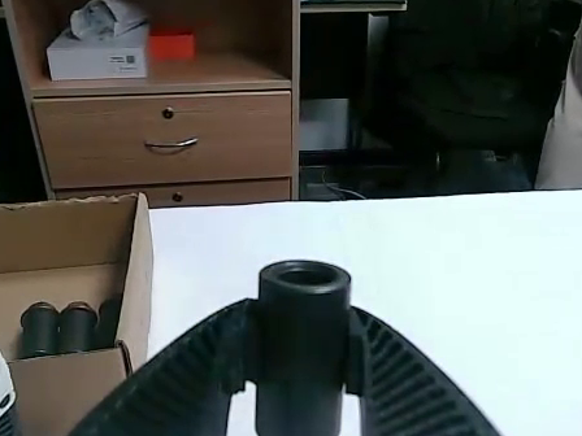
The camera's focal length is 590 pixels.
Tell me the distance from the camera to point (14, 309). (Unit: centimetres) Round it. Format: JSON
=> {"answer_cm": 34}
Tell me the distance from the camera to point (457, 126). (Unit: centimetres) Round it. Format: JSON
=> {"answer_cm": 126}
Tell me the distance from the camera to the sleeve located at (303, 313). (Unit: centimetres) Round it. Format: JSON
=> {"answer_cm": 12}
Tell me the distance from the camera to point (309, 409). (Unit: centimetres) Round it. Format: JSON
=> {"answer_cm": 13}
